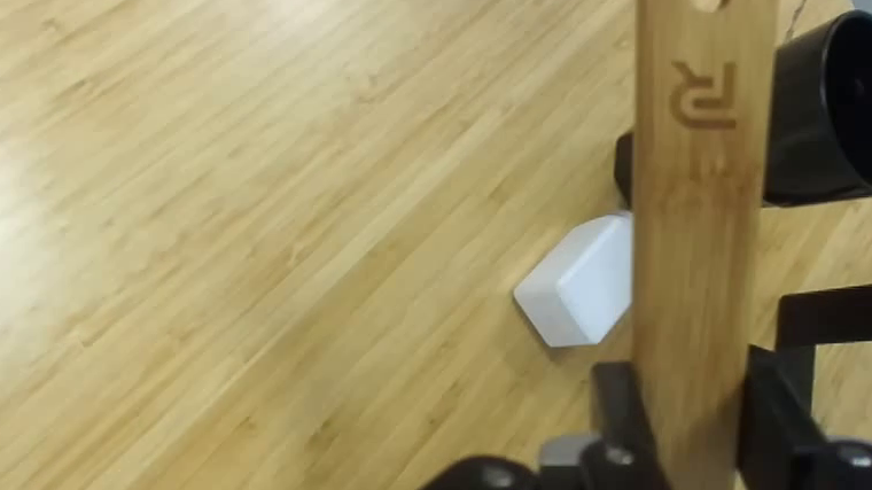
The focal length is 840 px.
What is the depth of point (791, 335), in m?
0.514
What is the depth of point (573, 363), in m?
0.411
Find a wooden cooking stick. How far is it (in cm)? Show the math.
Pixel: (703, 49)
Edge pixels: (634, 222), (756, 228)
Size in pixels = sqrt((756 - 634)^2 + (228 - 222)^2) = 122 px
True size ≈ 2.2 cm
Distance from the camera = focal length * true size / size in pixels = 840 * 2.2 / 122 = 15.1 cm
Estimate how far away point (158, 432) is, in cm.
29.2
